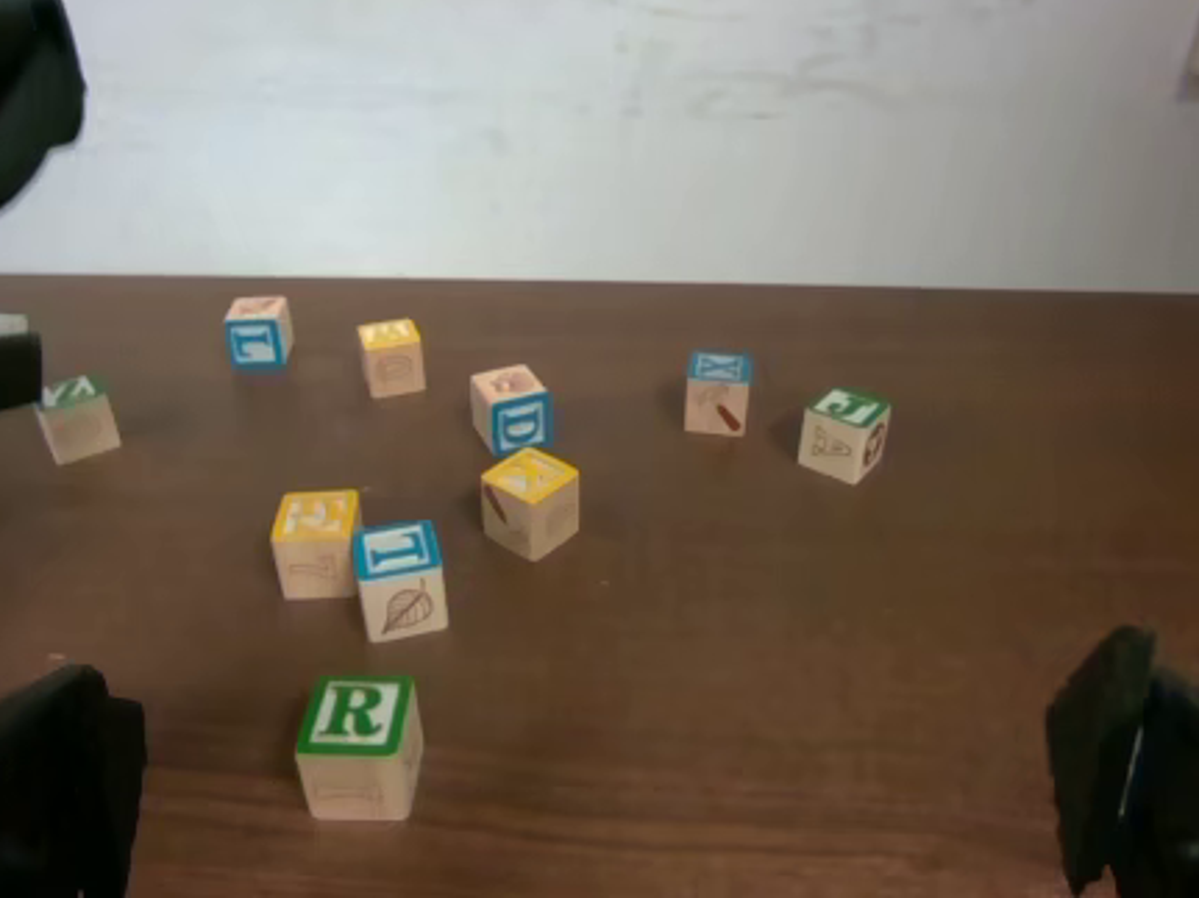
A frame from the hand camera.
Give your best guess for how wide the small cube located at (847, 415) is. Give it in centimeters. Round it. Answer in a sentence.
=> A gripper closing on the small cube located at (847, 415) needs an opening of about 4 cm.
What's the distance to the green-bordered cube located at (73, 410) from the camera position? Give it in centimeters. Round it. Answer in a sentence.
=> The range from the camera to the green-bordered cube located at (73, 410) is 43 cm.
